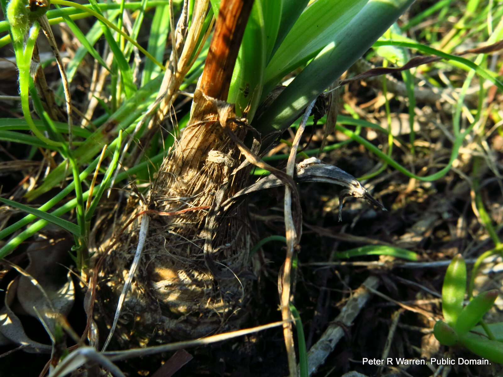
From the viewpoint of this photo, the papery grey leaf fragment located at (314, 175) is 12.6 centimeters away.
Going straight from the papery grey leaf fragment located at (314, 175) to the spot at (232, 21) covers 4.6 centimeters.
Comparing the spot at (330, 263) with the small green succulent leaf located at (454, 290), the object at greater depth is the spot at (330, 263).
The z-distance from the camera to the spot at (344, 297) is 18.3 centimeters.
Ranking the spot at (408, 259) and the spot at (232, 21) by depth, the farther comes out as the spot at (408, 259).
